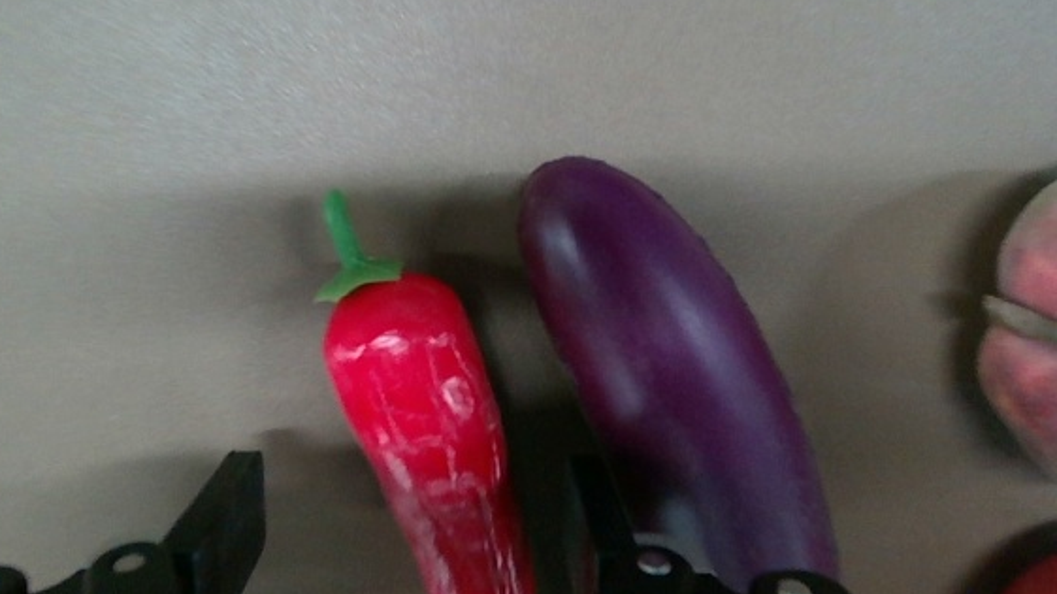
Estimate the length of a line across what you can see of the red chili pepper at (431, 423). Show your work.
Physical size ≈ 2.7 cm
Endpoints: (362, 447), (494, 403)
Apparent size = sqrt((494 - 362)^2 + (447 - 403)^2) = 139 px
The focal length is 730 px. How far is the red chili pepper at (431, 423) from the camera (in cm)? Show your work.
Distance = focal length * physical size / apparent size = 730 * 2.7 / 139 = 14.2 cm
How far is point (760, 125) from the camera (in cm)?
17.1
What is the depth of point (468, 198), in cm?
16.6
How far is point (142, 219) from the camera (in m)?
0.160
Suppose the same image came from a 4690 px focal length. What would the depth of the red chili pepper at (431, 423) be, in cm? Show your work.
Distance = focal length * physical size / apparent size = 4690 * 2.7 / 139 = 91.1 cm
